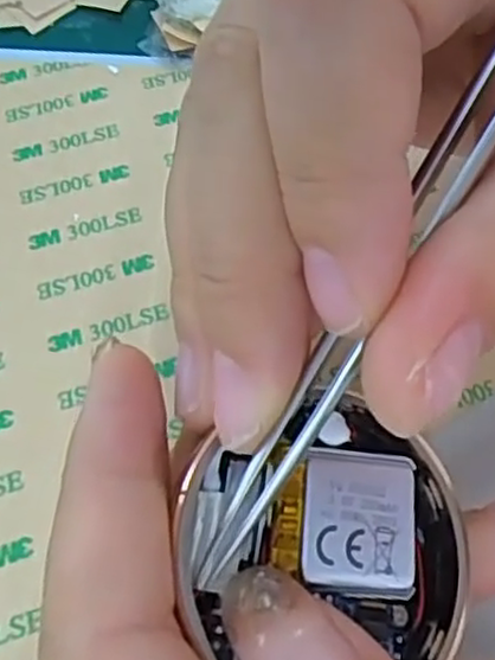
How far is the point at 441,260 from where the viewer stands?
0.093 m

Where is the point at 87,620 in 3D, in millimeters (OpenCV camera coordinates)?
(-17, 31, 98)

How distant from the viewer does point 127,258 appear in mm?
188

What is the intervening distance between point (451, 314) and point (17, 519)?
0.365 feet

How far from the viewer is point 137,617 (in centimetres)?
9.8

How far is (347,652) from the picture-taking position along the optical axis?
0.100 meters

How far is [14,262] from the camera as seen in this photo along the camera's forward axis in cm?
19.0

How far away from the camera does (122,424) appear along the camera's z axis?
112 millimetres

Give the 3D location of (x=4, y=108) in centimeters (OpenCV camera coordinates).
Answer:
(-6.4, -5.8, 20.7)

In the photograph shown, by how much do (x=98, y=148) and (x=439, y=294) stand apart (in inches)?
5.14

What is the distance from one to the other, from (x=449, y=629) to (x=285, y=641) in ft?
0.096

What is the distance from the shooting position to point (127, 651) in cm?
9.6

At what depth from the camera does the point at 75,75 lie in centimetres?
20.9

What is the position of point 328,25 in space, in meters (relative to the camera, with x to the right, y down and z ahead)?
(0.008, -0.032, 0.079)

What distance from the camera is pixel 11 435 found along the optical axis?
0.177 metres
